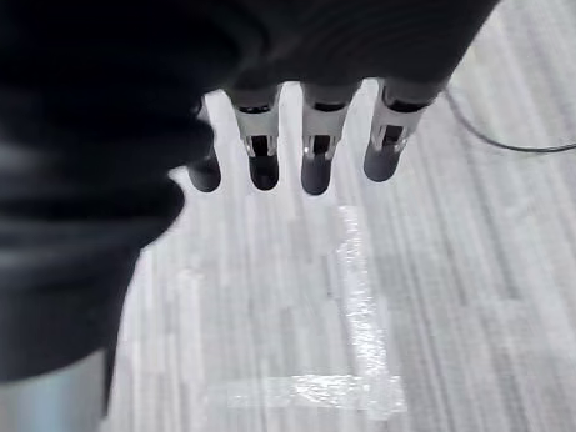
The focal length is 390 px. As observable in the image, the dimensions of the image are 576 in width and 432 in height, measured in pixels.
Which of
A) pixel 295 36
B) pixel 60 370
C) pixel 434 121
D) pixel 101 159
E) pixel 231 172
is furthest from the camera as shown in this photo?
pixel 231 172

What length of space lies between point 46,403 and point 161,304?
0.902 meters

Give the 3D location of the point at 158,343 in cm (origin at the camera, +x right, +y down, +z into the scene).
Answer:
(-32.9, 32.5, 99.0)

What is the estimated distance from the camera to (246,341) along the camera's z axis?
0.817 meters

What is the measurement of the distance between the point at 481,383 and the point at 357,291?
0.215 m

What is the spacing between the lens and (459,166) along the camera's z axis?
2.001ft

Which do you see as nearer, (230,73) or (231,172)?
(230,73)

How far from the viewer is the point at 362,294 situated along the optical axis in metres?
0.673

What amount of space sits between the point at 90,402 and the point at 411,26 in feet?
0.609

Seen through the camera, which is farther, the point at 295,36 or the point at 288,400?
the point at 288,400

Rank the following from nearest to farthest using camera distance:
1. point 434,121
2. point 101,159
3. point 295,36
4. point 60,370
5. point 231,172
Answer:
point 101,159
point 295,36
point 60,370
point 434,121
point 231,172

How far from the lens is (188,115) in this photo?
87 millimetres

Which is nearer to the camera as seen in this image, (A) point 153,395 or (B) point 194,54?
(B) point 194,54

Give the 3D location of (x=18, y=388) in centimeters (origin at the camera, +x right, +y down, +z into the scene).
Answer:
(-9.7, 6.3, 13.9)

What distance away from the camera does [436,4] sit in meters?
0.097

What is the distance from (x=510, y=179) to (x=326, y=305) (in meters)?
0.351

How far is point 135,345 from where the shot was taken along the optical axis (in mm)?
1035

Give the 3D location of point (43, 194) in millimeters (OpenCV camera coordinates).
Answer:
(-47, -4, 75)

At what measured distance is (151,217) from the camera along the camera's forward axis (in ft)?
0.396

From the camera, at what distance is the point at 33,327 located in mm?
123

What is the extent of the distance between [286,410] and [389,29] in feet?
2.481

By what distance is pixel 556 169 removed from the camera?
0.546 metres

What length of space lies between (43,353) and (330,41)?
5.38 inches
